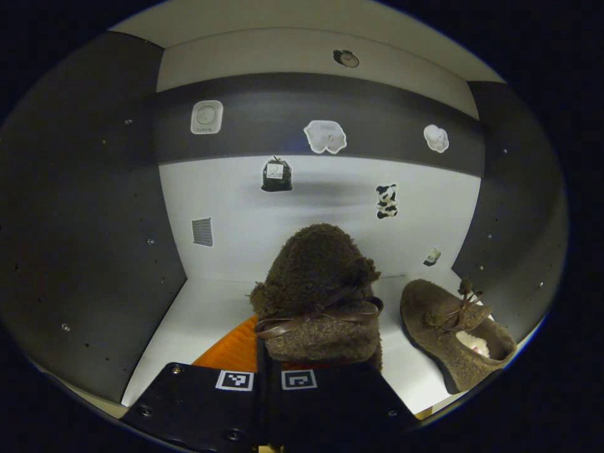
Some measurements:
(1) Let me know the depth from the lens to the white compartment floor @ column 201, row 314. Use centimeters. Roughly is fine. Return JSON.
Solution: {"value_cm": 22}
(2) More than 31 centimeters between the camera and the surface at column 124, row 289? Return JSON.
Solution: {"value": false}
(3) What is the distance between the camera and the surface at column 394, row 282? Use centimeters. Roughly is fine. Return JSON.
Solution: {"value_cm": 29}
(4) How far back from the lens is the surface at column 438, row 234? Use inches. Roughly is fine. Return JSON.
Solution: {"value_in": 11}
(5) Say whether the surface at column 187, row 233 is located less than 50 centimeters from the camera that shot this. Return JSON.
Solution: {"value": true}
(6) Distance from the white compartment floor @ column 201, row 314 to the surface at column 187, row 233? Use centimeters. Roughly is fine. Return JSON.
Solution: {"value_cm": 13}
